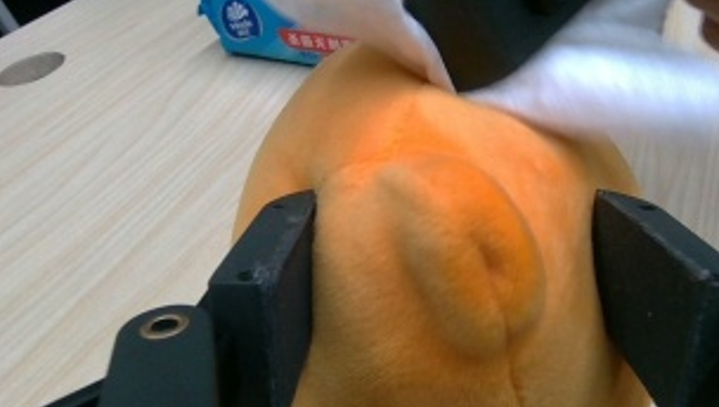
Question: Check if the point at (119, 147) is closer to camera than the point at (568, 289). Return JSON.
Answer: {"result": false}

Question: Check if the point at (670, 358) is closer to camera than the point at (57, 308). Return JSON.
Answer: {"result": true}

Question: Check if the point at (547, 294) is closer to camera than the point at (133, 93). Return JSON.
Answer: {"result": true}

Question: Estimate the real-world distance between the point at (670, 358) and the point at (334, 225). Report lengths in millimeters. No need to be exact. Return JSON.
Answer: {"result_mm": 54}

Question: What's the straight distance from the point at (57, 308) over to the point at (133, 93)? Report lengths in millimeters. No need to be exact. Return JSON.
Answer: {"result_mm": 174}

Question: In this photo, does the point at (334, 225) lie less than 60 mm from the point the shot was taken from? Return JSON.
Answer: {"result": false}

